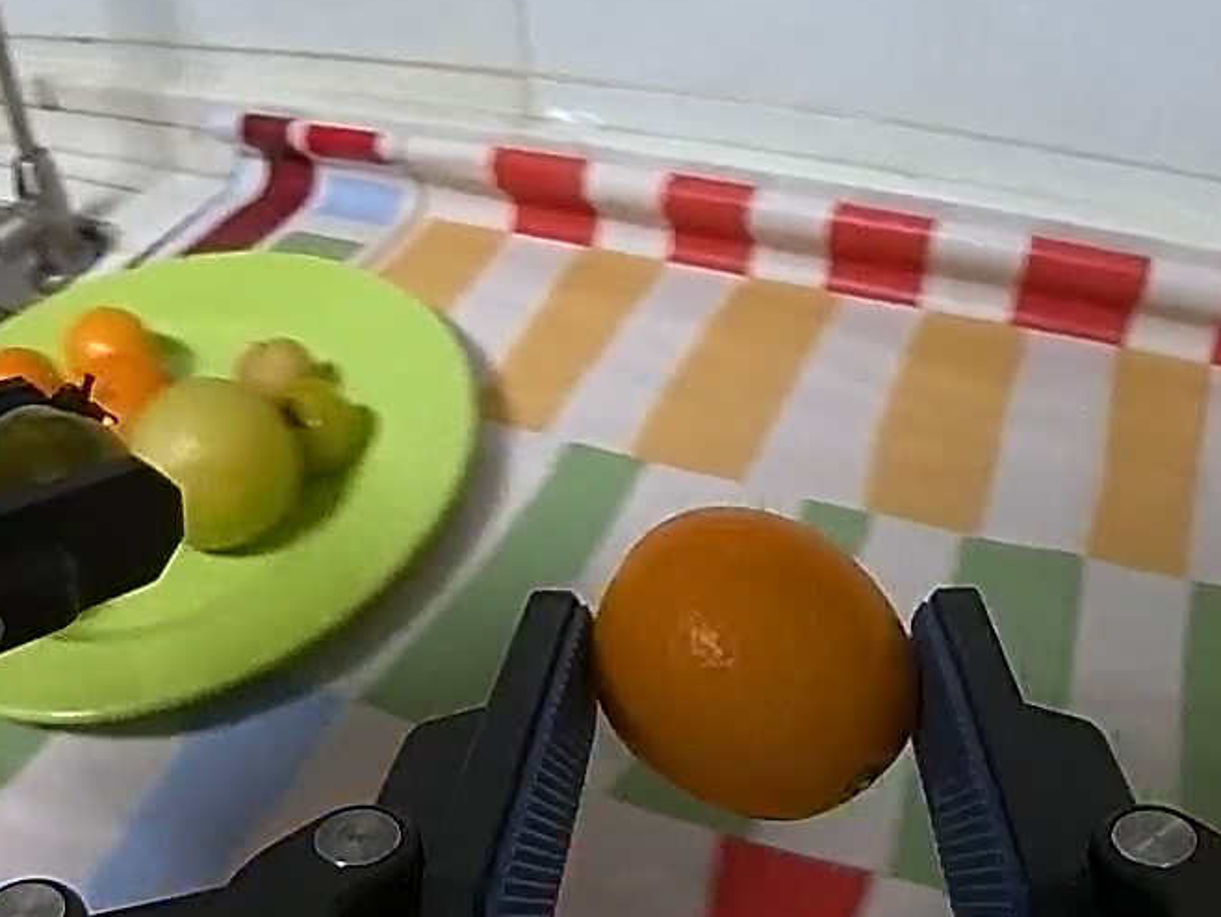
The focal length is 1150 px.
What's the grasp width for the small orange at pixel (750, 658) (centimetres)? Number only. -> 3.4
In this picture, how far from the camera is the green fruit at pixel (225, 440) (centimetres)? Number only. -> 29.0
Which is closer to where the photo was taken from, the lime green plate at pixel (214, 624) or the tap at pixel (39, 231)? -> lime green plate
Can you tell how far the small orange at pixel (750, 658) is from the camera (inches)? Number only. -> 4.2
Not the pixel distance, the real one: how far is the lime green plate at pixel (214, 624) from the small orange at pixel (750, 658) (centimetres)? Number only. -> 23.0
